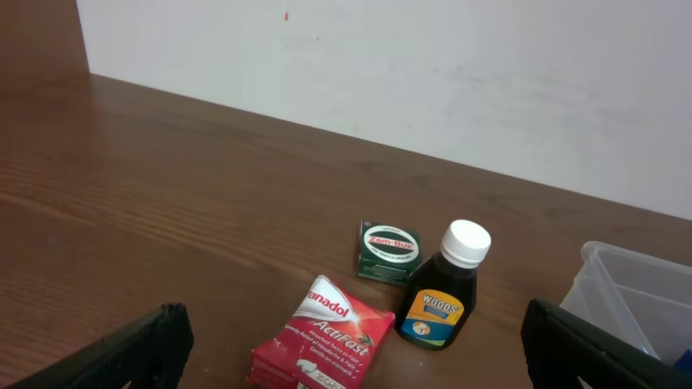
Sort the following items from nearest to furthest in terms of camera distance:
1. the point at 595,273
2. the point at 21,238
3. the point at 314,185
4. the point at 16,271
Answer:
the point at 595,273, the point at 16,271, the point at 21,238, the point at 314,185

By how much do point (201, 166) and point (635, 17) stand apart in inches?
24.13

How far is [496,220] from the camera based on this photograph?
0.476 meters

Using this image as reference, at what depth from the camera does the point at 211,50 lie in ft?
1.913

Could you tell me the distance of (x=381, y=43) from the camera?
537mm

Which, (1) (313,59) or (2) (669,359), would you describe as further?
(1) (313,59)

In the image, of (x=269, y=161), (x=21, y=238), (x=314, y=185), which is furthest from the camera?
(x=269, y=161)

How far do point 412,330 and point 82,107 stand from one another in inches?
22.39

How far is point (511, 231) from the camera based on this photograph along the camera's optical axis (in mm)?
463

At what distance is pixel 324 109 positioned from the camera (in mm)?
605

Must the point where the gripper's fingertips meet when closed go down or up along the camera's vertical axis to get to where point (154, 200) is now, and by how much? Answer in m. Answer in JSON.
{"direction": "up", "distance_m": 0.028}

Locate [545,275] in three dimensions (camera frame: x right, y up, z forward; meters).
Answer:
(0.226, -0.091, 0.399)

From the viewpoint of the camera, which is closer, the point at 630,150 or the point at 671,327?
the point at 671,327

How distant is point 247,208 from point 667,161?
25.67 inches

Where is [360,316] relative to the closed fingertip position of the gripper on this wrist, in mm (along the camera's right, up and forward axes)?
(10, -54, 160)

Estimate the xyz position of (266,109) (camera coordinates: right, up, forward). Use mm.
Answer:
(-145, 152, 622)

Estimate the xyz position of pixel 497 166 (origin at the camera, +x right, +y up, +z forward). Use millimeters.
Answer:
(259, 50, 608)

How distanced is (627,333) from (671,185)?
0.544 m

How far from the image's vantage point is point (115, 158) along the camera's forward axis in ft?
1.413

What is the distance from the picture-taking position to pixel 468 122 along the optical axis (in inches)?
22.71

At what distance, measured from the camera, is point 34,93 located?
53.2cm

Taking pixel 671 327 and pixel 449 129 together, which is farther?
pixel 449 129

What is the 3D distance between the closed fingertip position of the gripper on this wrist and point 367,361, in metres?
0.152

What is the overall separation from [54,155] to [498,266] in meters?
0.534

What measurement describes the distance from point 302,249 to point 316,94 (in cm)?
32.6

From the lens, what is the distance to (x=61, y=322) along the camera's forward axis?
0.247 metres

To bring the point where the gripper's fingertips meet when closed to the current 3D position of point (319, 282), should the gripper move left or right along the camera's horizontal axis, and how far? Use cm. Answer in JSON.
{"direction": "left", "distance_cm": 2.1}
